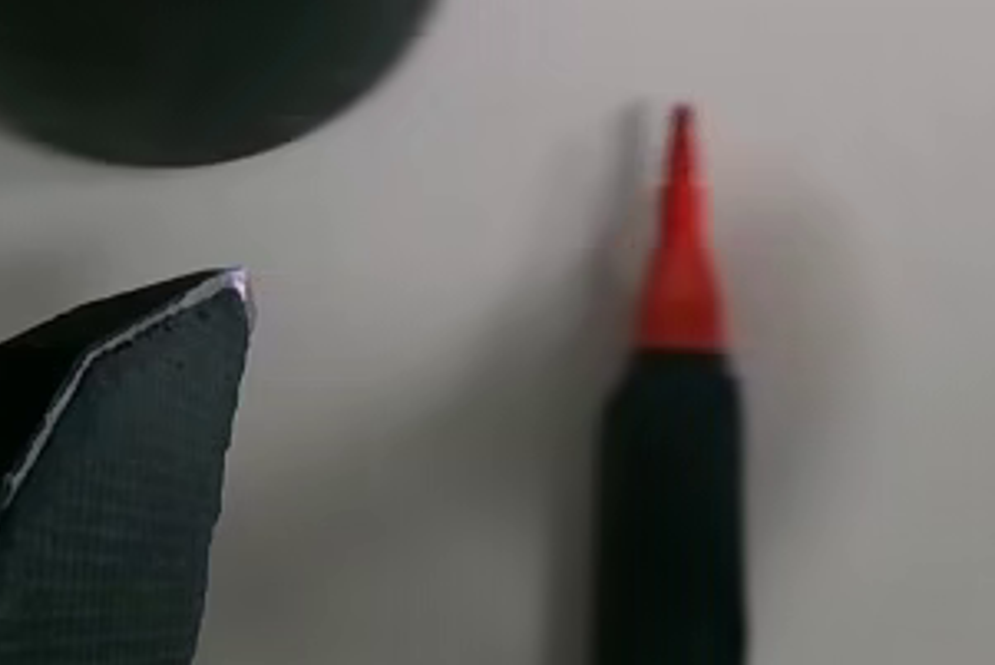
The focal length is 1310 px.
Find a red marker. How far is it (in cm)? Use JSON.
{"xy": [676, 494], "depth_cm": 12.2}
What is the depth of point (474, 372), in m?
0.130
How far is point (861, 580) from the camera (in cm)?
12.6
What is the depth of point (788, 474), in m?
0.130
